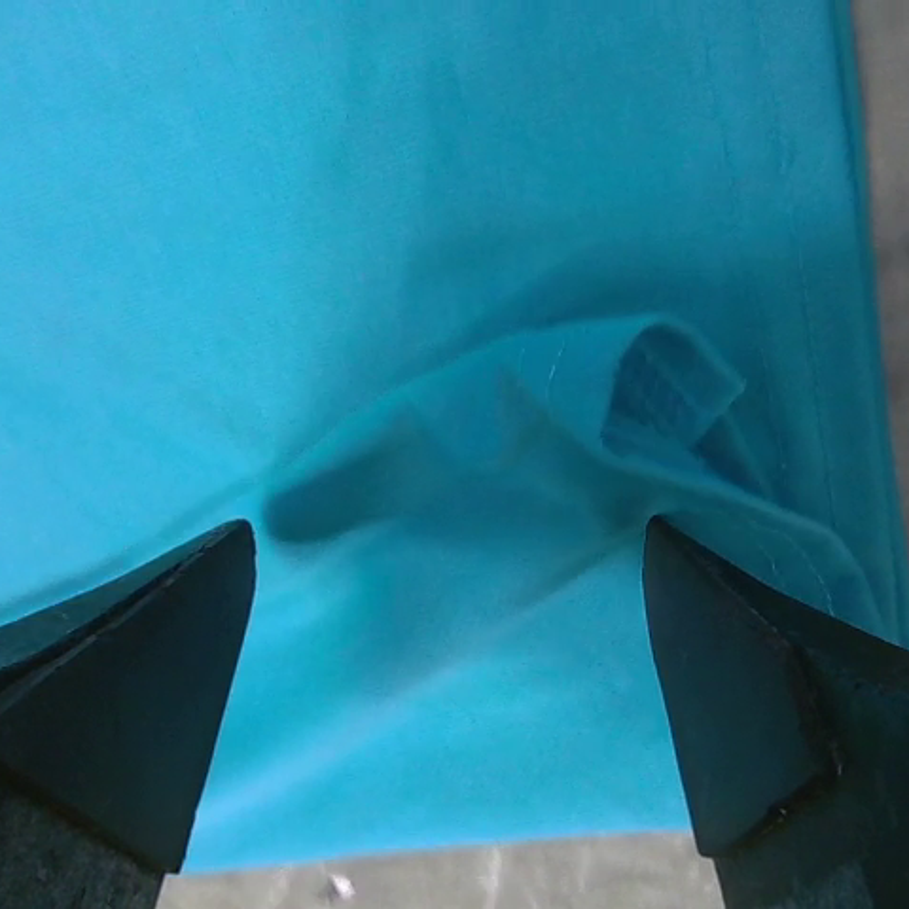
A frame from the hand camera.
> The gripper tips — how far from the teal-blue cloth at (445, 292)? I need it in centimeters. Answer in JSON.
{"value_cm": 5}
